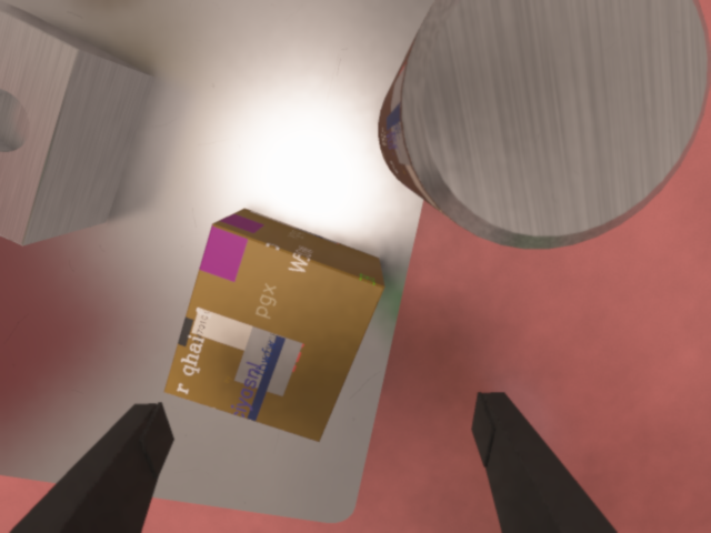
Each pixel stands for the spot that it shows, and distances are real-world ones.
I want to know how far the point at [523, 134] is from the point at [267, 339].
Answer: about 132 mm
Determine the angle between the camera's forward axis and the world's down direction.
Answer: about 16 deg
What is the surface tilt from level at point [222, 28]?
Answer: about 0 deg
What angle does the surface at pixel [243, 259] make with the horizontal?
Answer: about 0 deg
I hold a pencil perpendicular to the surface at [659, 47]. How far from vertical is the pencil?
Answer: about 0 deg
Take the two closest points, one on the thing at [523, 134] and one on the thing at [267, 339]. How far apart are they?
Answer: about 39 mm
